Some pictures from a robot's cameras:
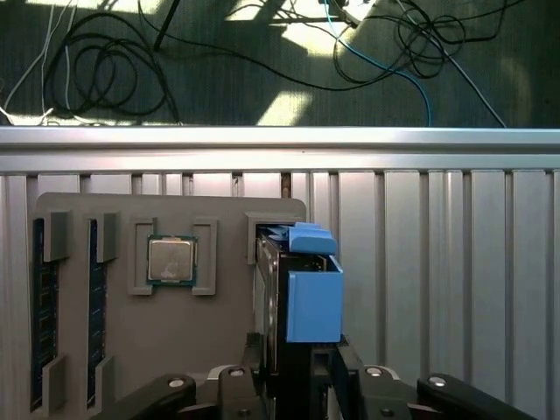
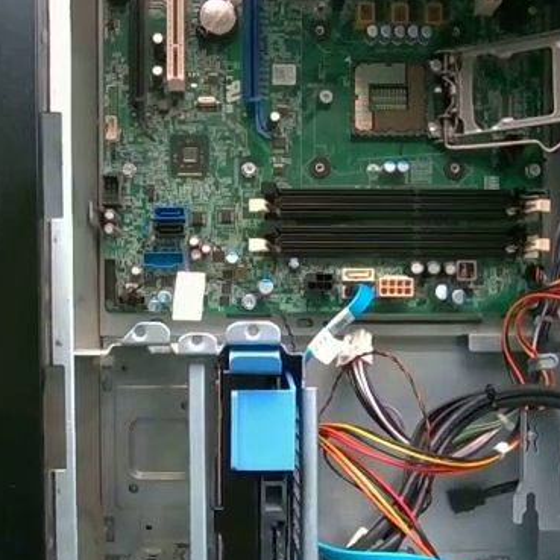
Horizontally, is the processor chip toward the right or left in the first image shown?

left

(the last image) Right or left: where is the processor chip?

right

